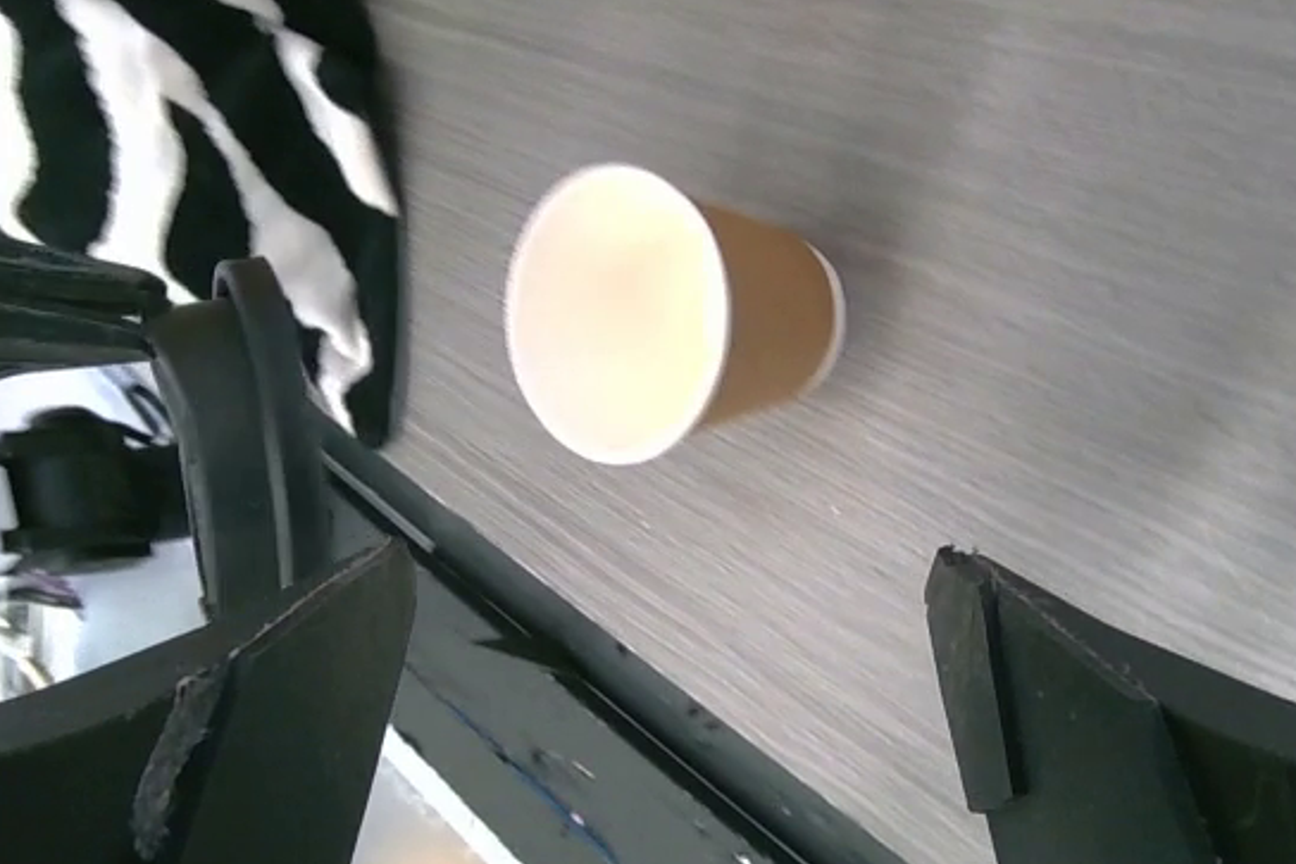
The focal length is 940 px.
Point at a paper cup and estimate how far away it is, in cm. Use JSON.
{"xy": [665, 312], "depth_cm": 26.3}
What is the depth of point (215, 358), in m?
0.17
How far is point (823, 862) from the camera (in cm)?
38.6
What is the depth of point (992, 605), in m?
0.12
